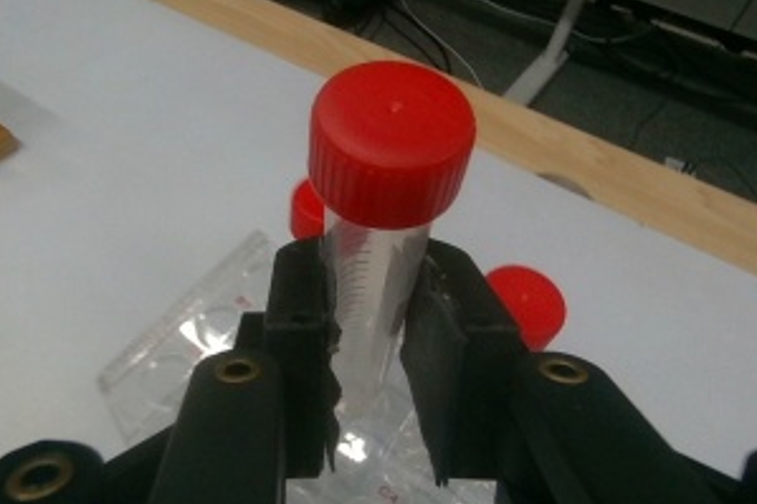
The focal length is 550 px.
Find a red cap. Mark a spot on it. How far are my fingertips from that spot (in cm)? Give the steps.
Where the fingertips would meet: at (356, 287), depth: about 11.2 cm
Red cap: at (393, 115), depth: about 5.6 cm
Forward = object depth - fingertip depth = 5.6 - 11.2 = -5.6 cm
Right of the fingertips: about -0.1 cm
Down from the fingertips: about -2.1 cm
Distance = sqrt(forward^2 + right^2 + down^2) = sqrt((-5.6)^2 + (-0.1)^2 + (-2.1)^2) = 6.0 cm
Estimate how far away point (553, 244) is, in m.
0.313
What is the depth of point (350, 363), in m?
0.100
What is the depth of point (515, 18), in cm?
179.6
